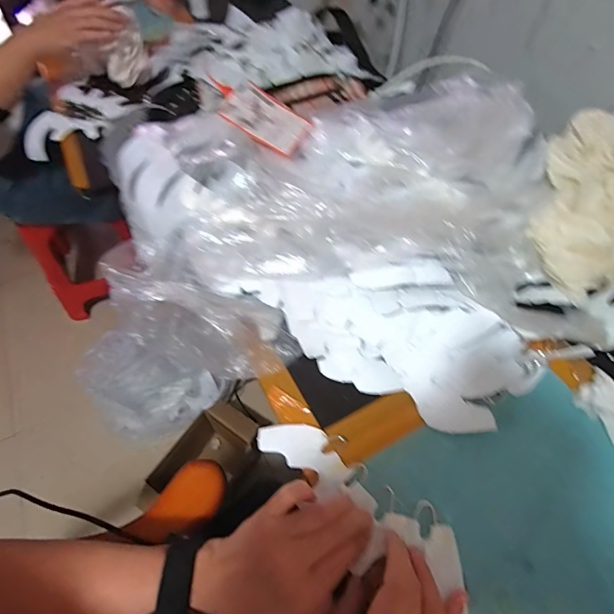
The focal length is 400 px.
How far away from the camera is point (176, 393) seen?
108.2 centimetres

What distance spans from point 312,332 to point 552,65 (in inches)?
23.48

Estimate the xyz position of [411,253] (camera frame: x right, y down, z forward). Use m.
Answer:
(0.108, -0.055, 0.408)

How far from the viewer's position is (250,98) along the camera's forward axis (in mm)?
511

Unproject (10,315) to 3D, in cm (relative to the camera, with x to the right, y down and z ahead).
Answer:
(-106.1, 2.9, 141.2)

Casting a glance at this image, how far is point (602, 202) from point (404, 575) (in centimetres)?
44.8

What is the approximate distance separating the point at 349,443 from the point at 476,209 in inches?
11.41

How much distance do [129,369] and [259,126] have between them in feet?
2.60

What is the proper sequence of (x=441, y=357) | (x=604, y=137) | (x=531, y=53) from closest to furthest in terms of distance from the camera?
(x=441, y=357), (x=604, y=137), (x=531, y=53)

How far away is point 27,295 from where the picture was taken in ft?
4.70

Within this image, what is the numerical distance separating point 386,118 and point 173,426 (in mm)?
945

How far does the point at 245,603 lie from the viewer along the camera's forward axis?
28.2 cm

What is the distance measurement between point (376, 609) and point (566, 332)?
0.28 m

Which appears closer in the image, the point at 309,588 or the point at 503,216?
the point at 309,588

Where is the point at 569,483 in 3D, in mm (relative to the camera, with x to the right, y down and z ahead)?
(232, 156, 354)

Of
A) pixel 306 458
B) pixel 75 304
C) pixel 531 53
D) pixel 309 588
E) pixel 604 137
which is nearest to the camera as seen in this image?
pixel 309 588

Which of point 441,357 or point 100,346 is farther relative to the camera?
point 100,346

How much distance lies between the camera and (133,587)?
0.983ft

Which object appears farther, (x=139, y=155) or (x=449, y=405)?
(x=139, y=155)

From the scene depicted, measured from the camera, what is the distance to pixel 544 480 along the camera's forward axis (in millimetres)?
355

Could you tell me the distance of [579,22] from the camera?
567 millimetres

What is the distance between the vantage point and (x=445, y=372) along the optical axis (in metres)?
0.40

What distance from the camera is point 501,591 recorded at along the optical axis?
31.0 centimetres
